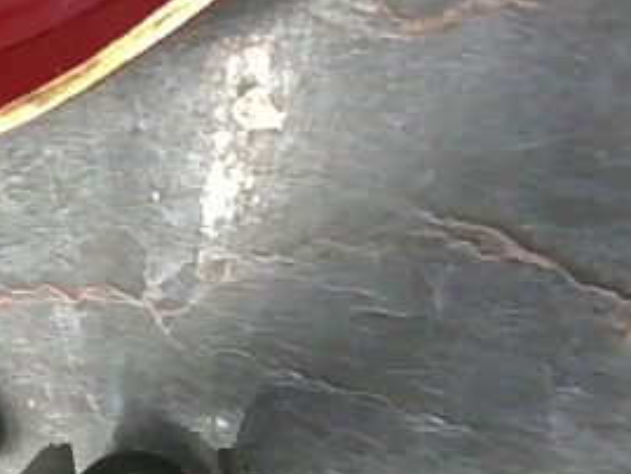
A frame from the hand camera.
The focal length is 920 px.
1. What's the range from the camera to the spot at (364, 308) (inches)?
5.2 inches
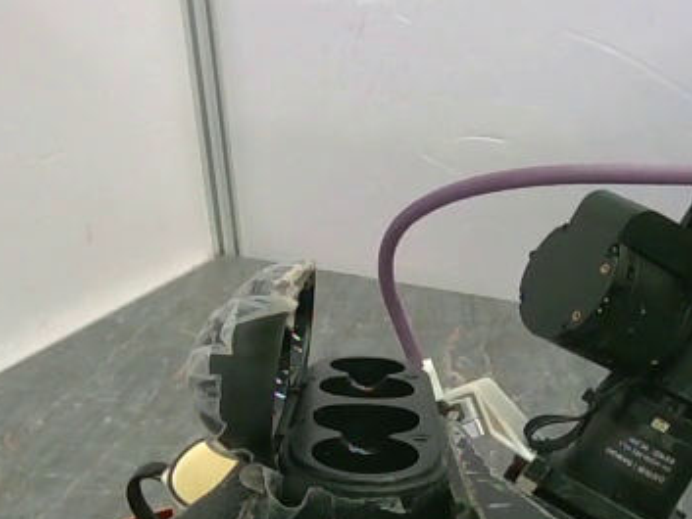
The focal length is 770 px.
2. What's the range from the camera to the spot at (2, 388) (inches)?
28.2 inches
